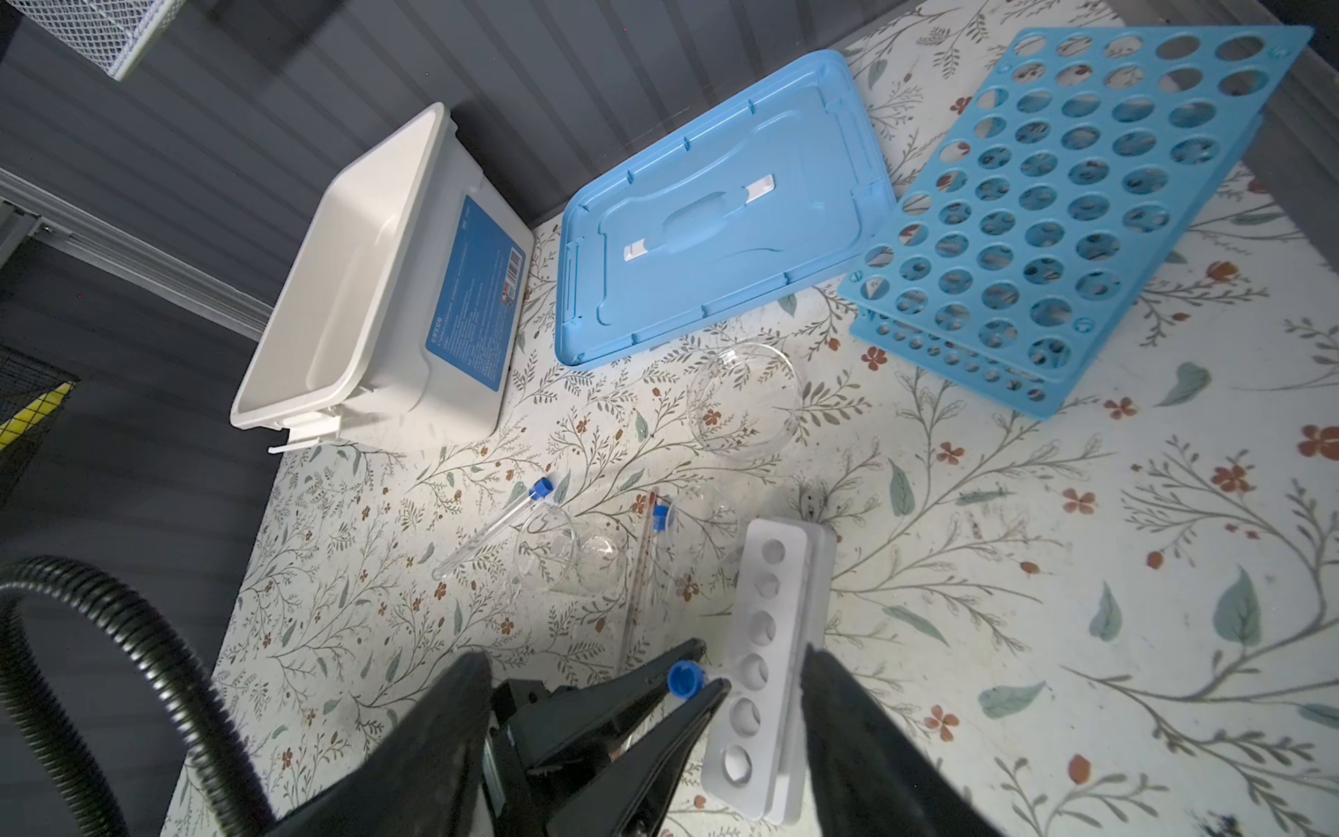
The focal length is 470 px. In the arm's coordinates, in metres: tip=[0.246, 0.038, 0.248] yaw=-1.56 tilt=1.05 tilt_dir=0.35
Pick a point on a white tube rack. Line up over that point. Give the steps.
White tube rack: pixel (793, 595)
Spot straight below the gripper: (843, 674)
Gap right in the picture ≈ -0.012 m
Gap up in the picture ≈ 0.037 m
Picture right, in the arm's axes = (cos(yaw), sin(yaw)) = (cos(-1.56), sin(-1.56)) = (0.011, -1.000)
Picture up, in the arm's axes = (-sin(yaw), cos(yaw)) = (1.000, 0.011)
Move = gap right · picture right + gap up · picture up = -0.012 · (0.011, -1.000) + 0.037 · (1.000, 0.011) = (0.037, 0.012) m
Goal = tip + move = (0.246, 0.038) + (0.037, 0.012) = (0.283, 0.050) m
Length of the move = √(0.037² + 0.012²) = 0.039 m
Lined up already (within 0.02 m)? 0.039 ≥ 0.02, so no
